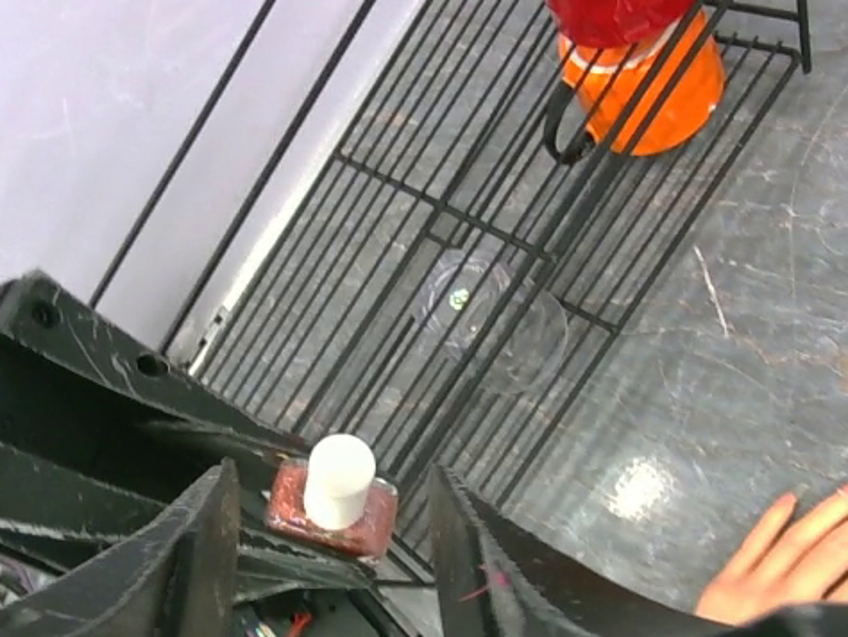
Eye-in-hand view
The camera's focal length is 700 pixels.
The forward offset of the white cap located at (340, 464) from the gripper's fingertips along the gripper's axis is 1.9 cm.
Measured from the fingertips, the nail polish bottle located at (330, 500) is 3.2 cm away.
